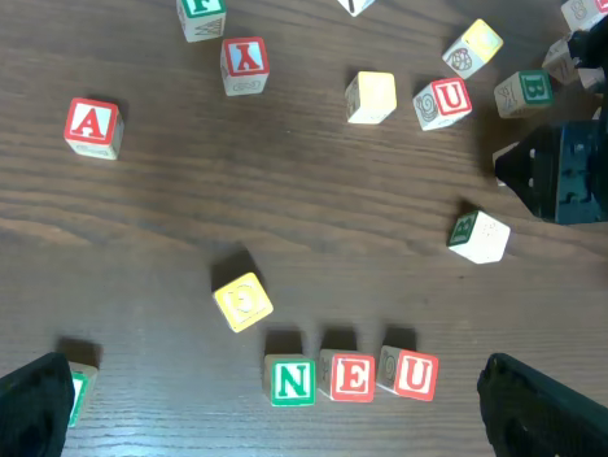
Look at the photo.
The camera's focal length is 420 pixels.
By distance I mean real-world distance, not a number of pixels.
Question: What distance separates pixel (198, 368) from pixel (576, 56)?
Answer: 326 mm.

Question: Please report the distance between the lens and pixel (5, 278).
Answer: 266 mm.

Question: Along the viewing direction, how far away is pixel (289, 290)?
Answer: 316 mm.

